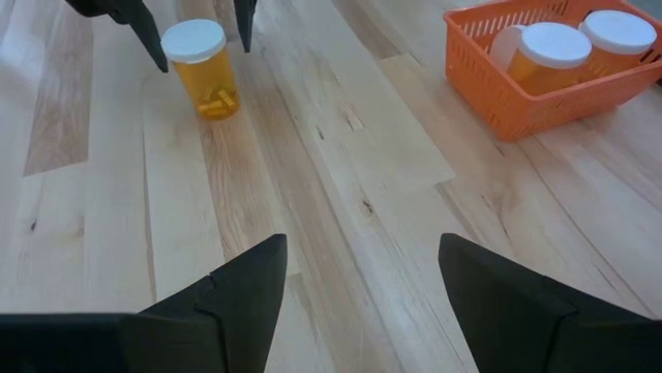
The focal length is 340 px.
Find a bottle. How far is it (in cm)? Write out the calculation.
Pixel: (193, 39)
Edges: (182, 80), (229, 57)
Span in pixels = √((229 - 182)² + (80 - 57)²) = 52 px
Real span ≈ 3.9 cm
Depth = focal length × real span / span in pixels = 340 × 3.9 / 52 = 25.5 cm
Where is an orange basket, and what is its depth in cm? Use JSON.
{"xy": [518, 114], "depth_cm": 23.4}
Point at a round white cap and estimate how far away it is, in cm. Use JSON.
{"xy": [554, 46], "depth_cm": 23.3}
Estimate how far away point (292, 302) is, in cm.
20.0
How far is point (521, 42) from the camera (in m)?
0.239
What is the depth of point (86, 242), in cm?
22.3
